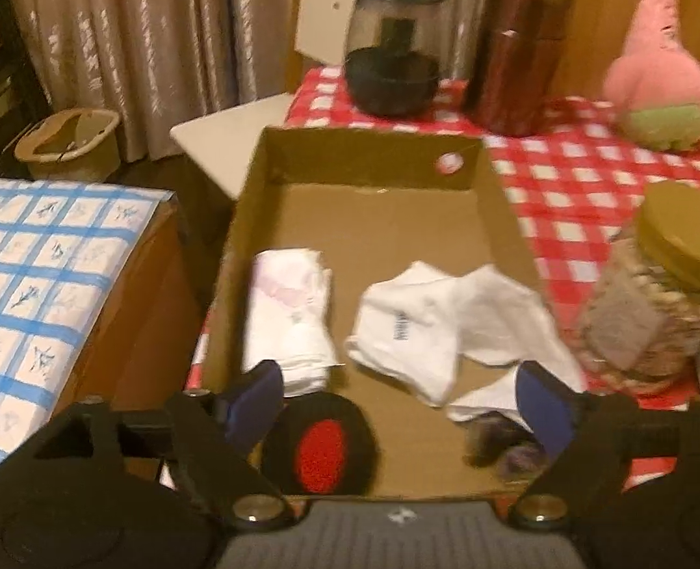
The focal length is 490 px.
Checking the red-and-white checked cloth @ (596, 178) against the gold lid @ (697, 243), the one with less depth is the gold lid.
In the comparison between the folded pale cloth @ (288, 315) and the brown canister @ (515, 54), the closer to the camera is the folded pale cloth.
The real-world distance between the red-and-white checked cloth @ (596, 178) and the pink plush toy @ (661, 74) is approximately 0.183 metres.
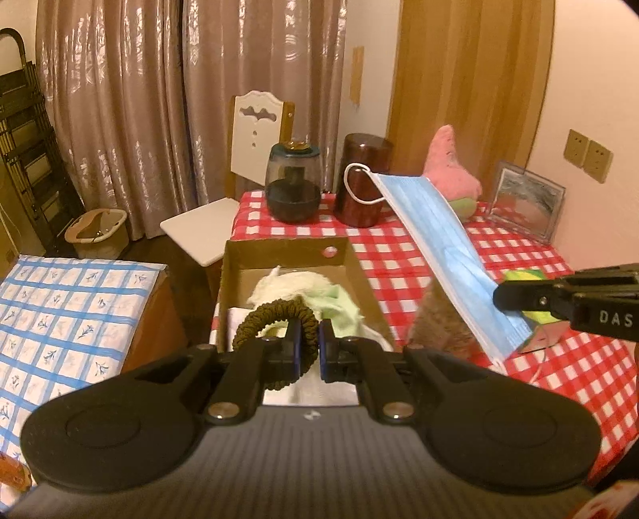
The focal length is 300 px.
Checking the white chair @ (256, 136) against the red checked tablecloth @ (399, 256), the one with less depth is the red checked tablecloth.
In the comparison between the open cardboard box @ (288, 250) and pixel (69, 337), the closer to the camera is the open cardboard box @ (288, 250).
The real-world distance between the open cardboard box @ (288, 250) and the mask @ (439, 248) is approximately 0.333 metres.
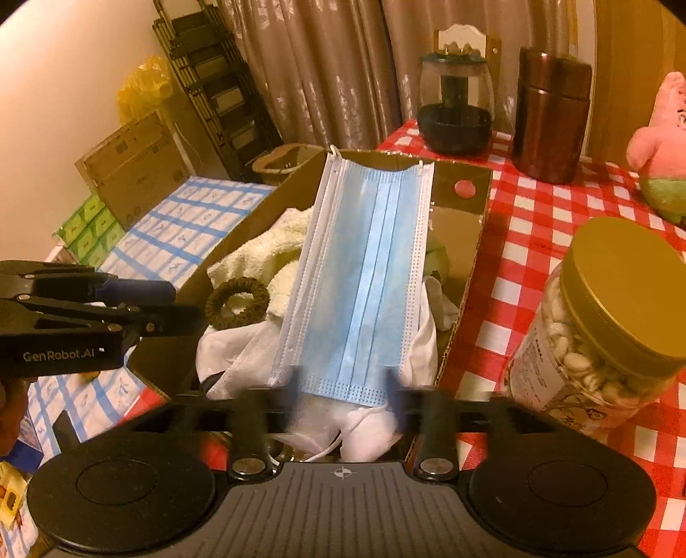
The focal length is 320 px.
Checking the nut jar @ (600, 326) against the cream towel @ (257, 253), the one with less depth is the nut jar.
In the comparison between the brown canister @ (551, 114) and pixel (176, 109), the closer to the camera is the brown canister @ (551, 114).
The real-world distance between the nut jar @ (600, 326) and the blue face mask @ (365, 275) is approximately 0.153 metres.
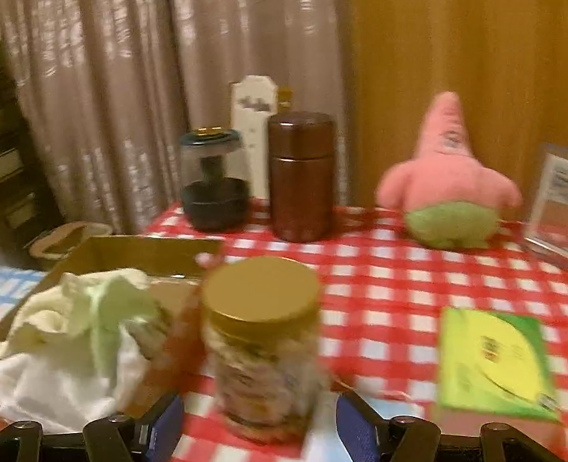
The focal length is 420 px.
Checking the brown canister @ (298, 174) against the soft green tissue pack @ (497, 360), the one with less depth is the soft green tissue pack.
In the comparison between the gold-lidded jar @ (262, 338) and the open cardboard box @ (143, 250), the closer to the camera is the gold-lidded jar.
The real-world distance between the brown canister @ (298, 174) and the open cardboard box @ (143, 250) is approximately 0.250 metres.
